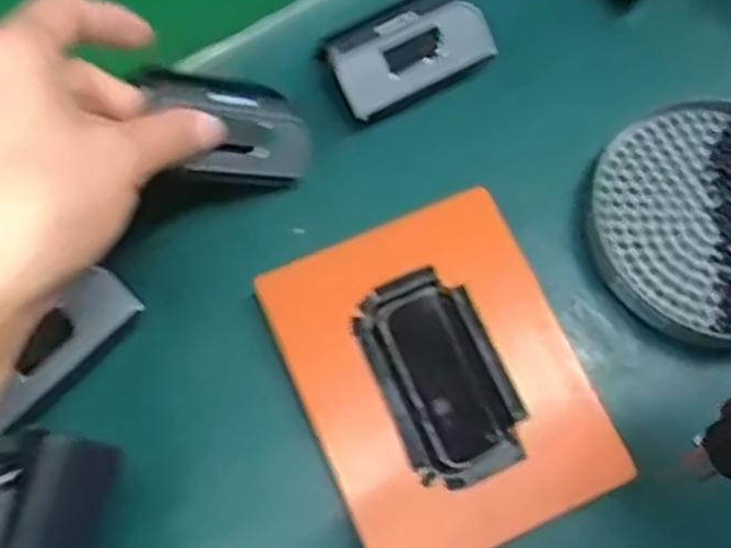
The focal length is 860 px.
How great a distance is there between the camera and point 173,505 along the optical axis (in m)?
0.361

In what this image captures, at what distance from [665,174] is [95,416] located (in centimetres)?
27.7

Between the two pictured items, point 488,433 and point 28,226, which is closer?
point 28,226

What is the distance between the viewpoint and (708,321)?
36.9 cm

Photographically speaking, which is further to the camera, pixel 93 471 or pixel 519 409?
pixel 519 409

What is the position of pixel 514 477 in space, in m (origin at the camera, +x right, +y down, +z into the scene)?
(0.059, 0.081, 0.343)

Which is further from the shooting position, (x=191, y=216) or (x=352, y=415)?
(x=191, y=216)

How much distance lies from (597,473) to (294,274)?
14.8 centimetres

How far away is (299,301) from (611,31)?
21.0cm

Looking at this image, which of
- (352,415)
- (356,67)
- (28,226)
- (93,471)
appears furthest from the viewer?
(356,67)

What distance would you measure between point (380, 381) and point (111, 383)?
11.8 centimetres

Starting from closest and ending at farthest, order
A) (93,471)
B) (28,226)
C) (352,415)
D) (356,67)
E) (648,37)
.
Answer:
(28,226)
(93,471)
(352,415)
(356,67)
(648,37)

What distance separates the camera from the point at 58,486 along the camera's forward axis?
0.273 meters

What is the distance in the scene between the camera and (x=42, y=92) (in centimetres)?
28.2

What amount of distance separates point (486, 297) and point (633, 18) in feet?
0.575

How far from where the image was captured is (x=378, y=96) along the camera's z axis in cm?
38.9

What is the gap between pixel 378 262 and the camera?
371 mm

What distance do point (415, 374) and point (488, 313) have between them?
4.1 centimetres

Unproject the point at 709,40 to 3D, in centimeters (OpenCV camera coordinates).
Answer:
(17.9, -12.1, 43.3)

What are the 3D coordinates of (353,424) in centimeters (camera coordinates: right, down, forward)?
(-0.5, 6.0, 34.7)

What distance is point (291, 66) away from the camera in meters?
0.417

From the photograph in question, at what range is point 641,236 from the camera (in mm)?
383

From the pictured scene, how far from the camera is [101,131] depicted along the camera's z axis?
0.293 meters
